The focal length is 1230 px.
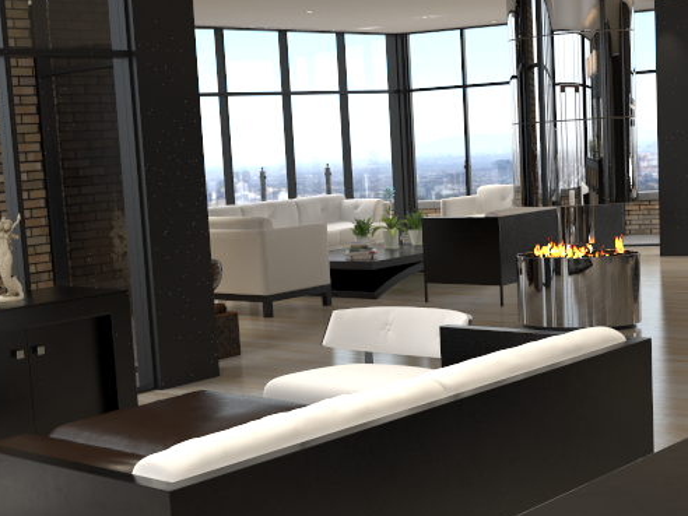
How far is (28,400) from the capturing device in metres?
6.05

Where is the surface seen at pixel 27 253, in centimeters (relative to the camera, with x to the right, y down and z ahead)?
(-176, -2, 679)

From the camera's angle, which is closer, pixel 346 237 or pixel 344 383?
pixel 344 383

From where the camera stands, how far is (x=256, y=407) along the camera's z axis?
4.52m

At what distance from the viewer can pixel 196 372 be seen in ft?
25.2

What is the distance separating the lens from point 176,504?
8.14 ft

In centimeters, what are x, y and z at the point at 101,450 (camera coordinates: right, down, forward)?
(-80, 63, 400)

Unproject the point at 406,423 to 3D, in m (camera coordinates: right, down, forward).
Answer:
(0.15, 0.41, 3.04)

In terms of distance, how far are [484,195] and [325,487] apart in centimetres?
1149

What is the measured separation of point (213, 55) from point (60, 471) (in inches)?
429

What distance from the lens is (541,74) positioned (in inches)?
343

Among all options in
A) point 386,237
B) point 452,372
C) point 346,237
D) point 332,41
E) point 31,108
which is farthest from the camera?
point 332,41

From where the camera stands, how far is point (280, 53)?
14022mm

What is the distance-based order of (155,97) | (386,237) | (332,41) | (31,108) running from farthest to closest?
(332,41) > (386,237) > (155,97) > (31,108)

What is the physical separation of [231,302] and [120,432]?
7323 mm

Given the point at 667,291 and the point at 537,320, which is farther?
the point at 667,291

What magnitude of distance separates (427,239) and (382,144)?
15.8 ft

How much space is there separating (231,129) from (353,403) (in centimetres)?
1068

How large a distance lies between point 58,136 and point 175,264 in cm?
109

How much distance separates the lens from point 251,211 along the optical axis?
13.2 meters

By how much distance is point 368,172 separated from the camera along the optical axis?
49.9 feet

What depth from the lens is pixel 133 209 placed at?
7425 mm
